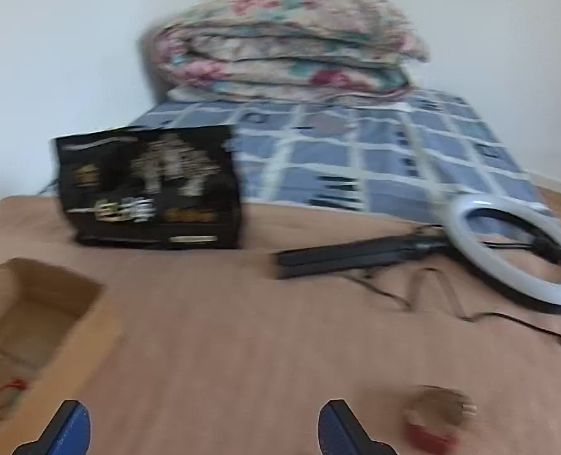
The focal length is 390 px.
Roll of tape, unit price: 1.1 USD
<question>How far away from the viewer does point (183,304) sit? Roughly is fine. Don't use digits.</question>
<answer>Thirty-nine centimetres.</answer>
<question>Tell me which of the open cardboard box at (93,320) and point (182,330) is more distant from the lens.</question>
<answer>Point (182,330).</answer>
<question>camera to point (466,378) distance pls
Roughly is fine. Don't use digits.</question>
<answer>Thirty-two centimetres.</answer>
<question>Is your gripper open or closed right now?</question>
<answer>It's open.</answer>
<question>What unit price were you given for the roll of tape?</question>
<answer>1.1 USD</answer>
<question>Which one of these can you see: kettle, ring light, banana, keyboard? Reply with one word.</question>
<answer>Light</answer>
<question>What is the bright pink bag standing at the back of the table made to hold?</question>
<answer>The bag is black, not pink; its contents aren't clear.</answer>
